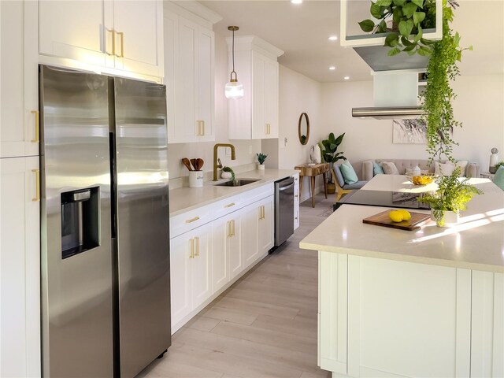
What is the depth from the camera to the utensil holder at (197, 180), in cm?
402.7
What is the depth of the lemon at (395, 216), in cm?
249.6
